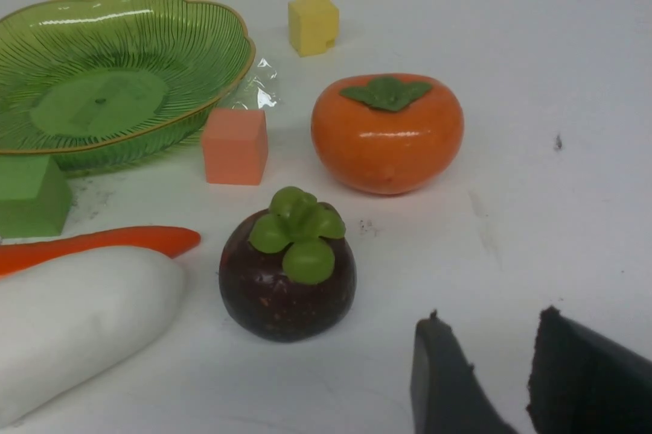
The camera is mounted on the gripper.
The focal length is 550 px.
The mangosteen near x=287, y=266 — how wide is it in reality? Looks like 6.3 centimeters.
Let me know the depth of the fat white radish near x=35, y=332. 21.2 centimeters or so.
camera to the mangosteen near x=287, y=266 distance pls The camera is 22.3 centimeters from the mangosteen near x=287, y=266.
